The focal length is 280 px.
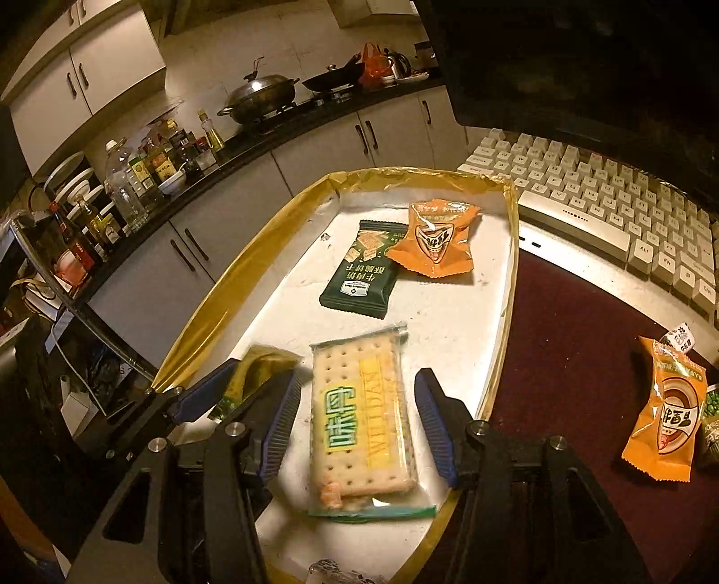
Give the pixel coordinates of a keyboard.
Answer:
[607, 198]

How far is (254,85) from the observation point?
2.507 feet

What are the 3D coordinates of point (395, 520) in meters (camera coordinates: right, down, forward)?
(0.017, 0.101, 0.098)

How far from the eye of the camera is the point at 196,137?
0.925m

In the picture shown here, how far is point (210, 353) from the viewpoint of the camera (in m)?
0.185

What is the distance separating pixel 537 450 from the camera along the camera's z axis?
2.47 inches

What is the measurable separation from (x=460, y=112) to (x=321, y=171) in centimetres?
71.5

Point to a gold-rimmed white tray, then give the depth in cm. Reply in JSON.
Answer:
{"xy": [211, 324], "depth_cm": 18.6}

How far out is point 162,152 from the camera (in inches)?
29.48

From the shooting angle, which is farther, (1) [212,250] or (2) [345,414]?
(1) [212,250]

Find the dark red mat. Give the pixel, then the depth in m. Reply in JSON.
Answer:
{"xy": [575, 324], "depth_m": 0.136}

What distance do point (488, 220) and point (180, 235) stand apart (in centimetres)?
81.5

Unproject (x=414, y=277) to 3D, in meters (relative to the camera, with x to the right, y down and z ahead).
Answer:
(0.041, -0.018, 0.195)

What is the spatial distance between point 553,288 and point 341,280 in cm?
15.6

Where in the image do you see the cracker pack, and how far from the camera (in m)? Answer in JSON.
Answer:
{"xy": [364, 409], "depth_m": 0.125}

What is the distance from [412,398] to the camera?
13.8 cm

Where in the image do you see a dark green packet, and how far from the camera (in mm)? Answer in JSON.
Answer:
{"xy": [364, 270], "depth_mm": 204}

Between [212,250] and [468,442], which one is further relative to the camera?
[212,250]

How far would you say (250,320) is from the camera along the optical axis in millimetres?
216

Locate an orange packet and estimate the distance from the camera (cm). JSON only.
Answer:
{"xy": [436, 243], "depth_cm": 19.1}

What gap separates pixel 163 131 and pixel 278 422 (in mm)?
1231

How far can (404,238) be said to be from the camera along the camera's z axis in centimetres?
19.7

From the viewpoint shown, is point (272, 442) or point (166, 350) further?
point (166, 350)
